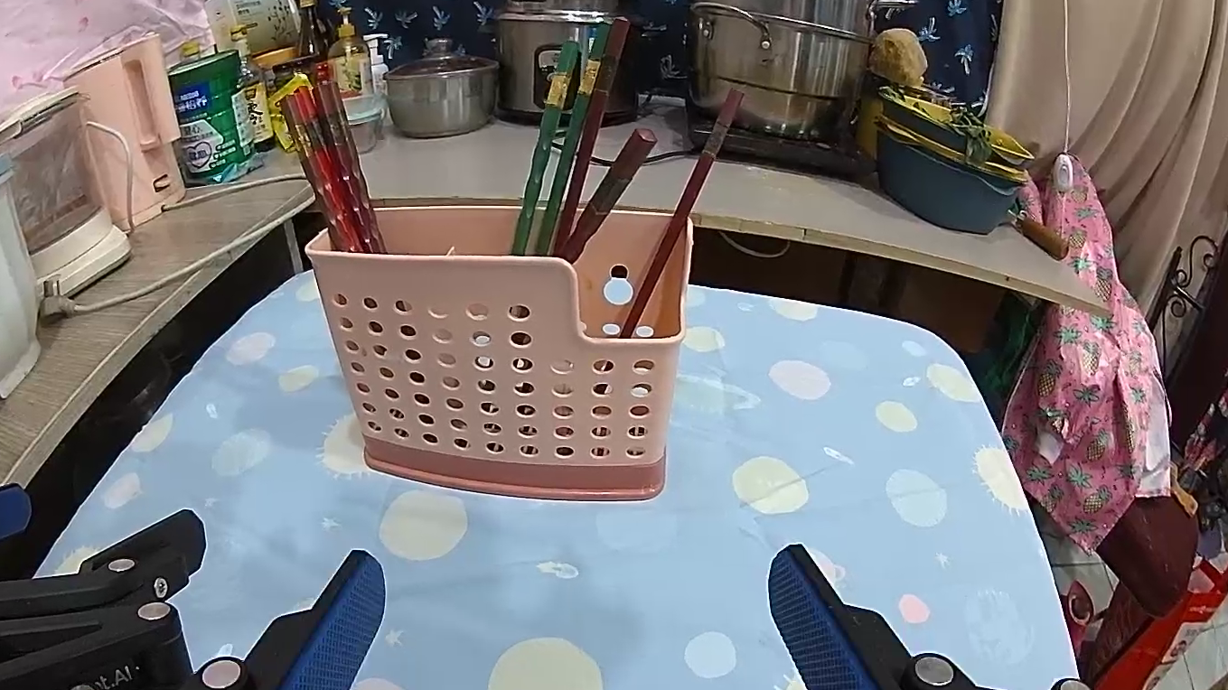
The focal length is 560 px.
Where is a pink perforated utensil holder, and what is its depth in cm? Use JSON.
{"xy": [485, 372], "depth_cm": 26.8}
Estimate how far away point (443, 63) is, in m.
0.728
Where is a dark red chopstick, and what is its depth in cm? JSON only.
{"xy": [736, 95], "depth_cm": 24.0}
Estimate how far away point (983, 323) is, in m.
0.689
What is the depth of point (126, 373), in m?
0.466
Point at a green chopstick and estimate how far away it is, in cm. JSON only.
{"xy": [556, 107], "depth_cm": 25.2}
